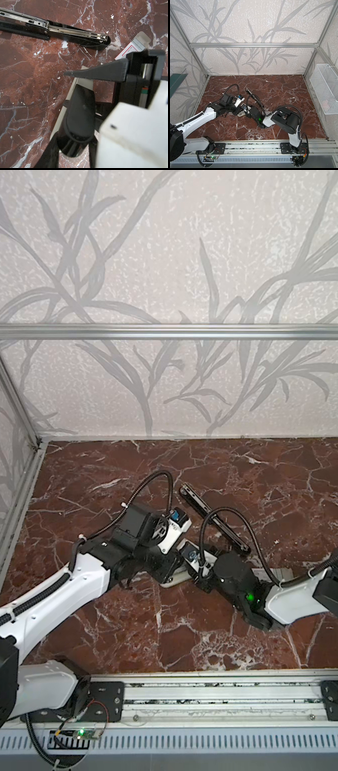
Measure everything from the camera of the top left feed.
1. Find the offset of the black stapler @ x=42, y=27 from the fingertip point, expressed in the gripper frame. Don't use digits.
left six centimetres, up ten centimetres, forward sixteen centimetres
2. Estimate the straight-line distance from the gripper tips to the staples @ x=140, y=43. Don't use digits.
twenty-seven centimetres
